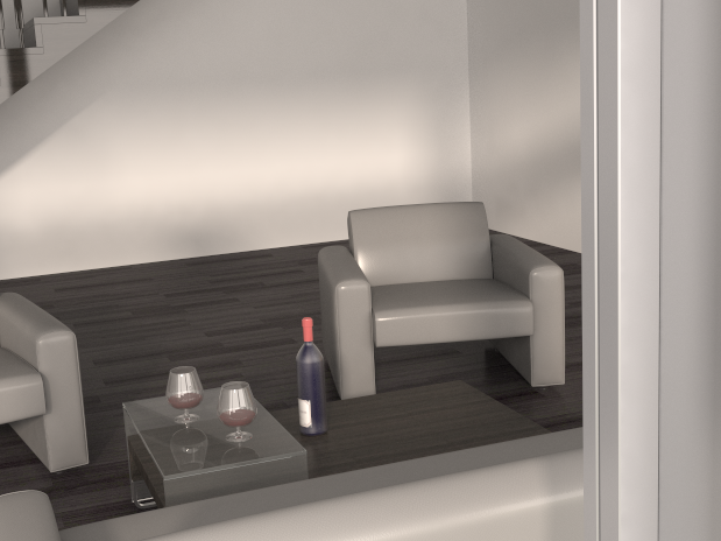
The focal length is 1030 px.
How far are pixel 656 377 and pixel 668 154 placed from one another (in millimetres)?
258

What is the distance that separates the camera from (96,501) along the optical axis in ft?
11.2

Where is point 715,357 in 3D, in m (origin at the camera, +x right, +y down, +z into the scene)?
(0.38, 0.09, 1.12)

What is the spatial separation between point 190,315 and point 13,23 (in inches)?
105

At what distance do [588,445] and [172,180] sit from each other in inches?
262

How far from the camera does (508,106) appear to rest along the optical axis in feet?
25.9

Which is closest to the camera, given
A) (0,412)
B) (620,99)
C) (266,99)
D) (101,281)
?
(620,99)

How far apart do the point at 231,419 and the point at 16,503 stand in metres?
0.87

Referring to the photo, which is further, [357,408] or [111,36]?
[111,36]

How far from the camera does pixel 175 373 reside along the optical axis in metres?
3.07

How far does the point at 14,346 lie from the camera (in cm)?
380

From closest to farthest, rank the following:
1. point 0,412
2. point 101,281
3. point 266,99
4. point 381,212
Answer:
1. point 0,412
2. point 381,212
3. point 101,281
4. point 266,99

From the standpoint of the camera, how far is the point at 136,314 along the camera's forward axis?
6054 mm

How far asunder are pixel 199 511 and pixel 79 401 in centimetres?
145

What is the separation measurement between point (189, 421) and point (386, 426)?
0.63 meters

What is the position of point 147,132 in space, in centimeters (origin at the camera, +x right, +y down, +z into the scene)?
(-157, -102, 752)

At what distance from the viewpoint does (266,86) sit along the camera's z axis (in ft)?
25.6

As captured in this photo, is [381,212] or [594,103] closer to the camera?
[594,103]

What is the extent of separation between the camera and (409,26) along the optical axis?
8.17 meters

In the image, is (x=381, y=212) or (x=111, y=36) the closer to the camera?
(x=381, y=212)

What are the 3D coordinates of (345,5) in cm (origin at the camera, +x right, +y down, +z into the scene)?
(-12, -204, 794)

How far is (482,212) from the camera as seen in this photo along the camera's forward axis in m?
4.85

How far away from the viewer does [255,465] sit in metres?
2.79
